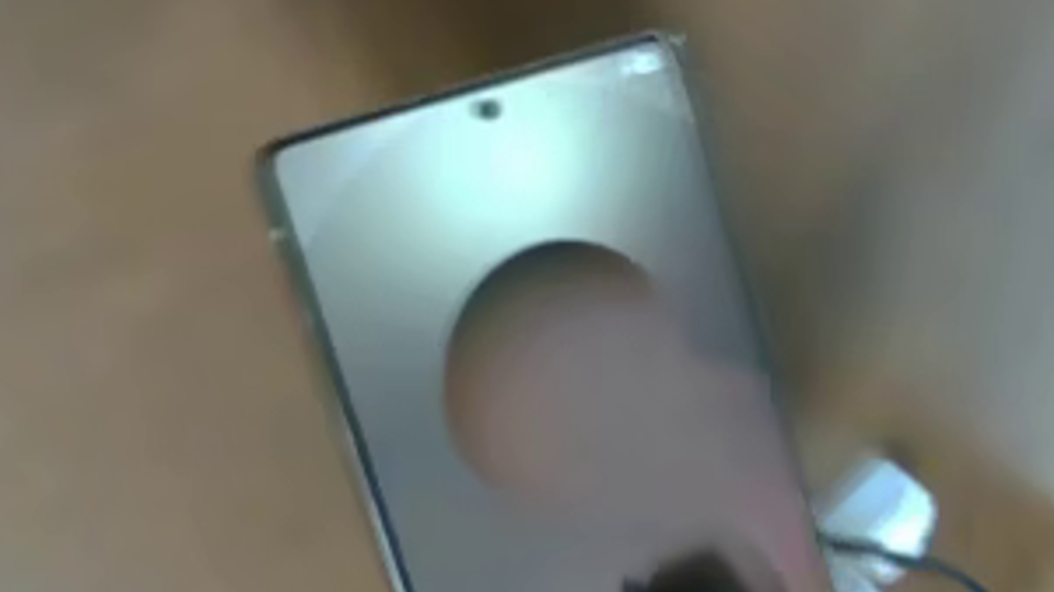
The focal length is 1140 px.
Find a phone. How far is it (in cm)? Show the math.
Pixel: (502, 239)
Opposite edges: (384, 551), (787, 434)
Size in the image = √((787 - 384)² + (551 - 434)²) = 420 px
Real size ≈ 7.0 cm
Distance from the camera = focal length · real size / size in the image = 1140 · 7.0 / 420 = 19.0 cm
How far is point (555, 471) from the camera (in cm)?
18.4
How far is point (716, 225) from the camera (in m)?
0.185
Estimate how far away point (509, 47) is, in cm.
26.7
